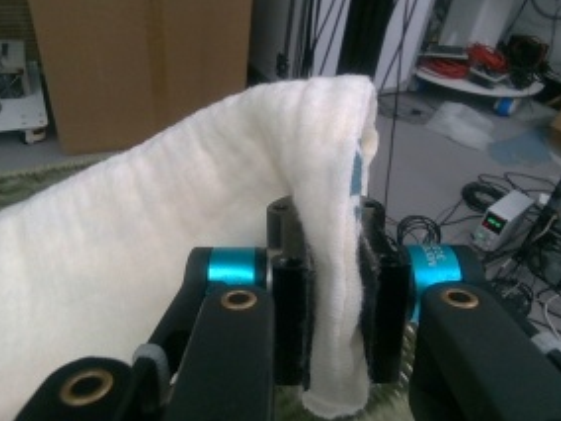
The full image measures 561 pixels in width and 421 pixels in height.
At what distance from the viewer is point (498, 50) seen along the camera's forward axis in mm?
2748

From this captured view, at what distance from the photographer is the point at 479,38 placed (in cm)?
261.0

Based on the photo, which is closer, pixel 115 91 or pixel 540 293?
pixel 540 293

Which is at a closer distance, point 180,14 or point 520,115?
point 180,14

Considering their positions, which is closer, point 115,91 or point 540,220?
point 540,220

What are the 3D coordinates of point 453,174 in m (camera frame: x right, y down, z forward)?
(0.770, -0.158, 1.917)

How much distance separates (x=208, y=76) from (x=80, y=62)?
0.460 metres

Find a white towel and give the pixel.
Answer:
[105, 307]

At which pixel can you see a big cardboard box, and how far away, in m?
[141,54], 1.471 m

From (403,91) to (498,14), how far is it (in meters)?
0.731

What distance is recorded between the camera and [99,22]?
1.366 meters

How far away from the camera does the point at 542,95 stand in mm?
2708

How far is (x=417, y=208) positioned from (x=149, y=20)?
118.8 cm

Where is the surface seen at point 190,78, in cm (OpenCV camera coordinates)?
(-34.0, -50.1, 163.0)

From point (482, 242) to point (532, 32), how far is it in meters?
2.172

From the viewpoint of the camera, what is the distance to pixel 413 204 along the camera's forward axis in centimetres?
171.7

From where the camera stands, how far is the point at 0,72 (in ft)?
5.353

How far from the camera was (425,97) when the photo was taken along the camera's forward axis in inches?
101.03

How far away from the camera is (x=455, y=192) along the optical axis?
181.6 cm
